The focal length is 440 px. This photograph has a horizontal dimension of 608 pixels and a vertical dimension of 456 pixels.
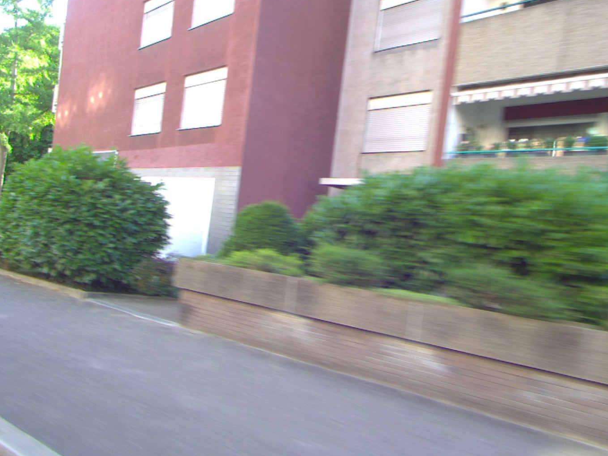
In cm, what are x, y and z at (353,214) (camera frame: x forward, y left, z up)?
(527, -59, 15)

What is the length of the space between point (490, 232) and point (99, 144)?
15554mm

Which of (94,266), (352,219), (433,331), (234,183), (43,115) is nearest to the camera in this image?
(433,331)

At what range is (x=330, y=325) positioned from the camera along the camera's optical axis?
4928mm

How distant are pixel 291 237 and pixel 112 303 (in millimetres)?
3346

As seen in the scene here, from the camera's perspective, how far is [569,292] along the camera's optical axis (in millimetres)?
4535

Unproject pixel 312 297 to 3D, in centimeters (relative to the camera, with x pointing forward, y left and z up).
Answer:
(503, -9, -77)

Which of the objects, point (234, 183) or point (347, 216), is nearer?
point (347, 216)

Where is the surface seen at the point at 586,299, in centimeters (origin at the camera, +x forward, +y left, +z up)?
(406, -263, -64)

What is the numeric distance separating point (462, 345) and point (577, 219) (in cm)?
151

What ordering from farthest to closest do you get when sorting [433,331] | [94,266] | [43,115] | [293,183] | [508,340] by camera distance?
[43,115], [293,183], [94,266], [433,331], [508,340]

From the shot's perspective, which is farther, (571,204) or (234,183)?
(234,183)

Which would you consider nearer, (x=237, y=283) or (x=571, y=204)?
(x=571, y=204)

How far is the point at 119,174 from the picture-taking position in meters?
8.35

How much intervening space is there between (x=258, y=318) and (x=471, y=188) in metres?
2.87

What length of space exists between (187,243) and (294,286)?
24.9 feet

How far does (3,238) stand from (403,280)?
7.86 m

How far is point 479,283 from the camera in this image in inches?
160

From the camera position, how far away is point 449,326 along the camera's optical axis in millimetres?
4192

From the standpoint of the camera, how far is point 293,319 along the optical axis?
5.24 metres

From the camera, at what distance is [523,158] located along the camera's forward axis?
15.4 feet

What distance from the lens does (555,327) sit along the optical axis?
3739 millimetres

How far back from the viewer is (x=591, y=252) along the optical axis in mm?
3858
